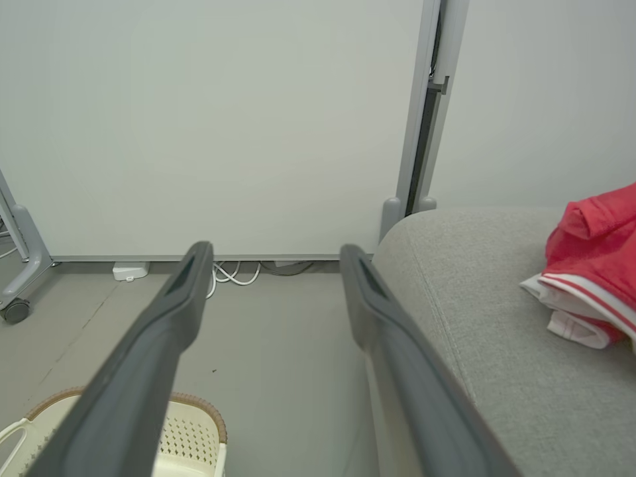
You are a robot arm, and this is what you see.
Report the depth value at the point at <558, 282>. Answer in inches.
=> 10.3 in.
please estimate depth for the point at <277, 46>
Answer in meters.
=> 0.592 m.
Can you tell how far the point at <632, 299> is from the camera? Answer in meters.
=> 0.224 m.
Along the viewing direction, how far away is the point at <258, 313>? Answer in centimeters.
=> 77.3 cm.
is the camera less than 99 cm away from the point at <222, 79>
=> Yes.
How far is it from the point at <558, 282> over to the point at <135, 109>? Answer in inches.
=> 29.1 in.
